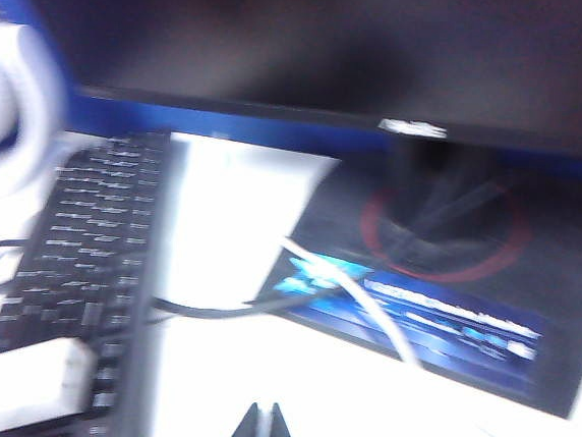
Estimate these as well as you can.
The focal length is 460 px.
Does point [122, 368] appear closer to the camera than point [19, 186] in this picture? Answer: yes
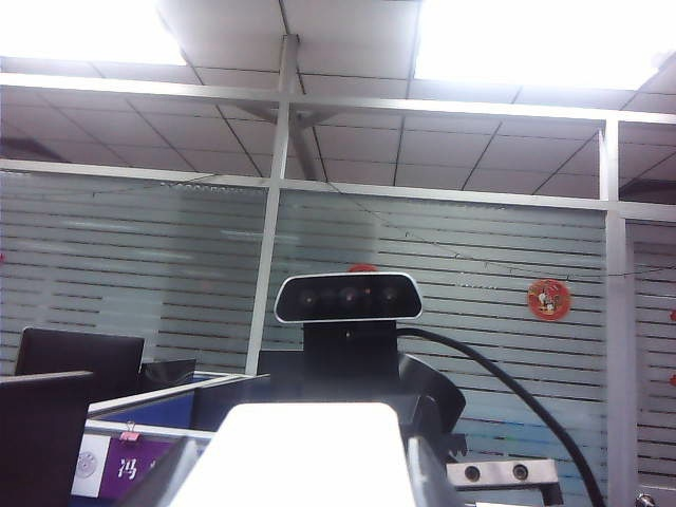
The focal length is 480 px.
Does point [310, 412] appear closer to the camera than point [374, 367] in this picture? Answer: yes
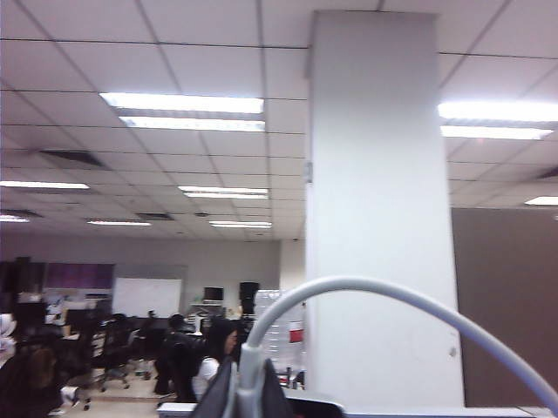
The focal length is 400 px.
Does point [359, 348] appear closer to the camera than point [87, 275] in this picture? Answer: yes
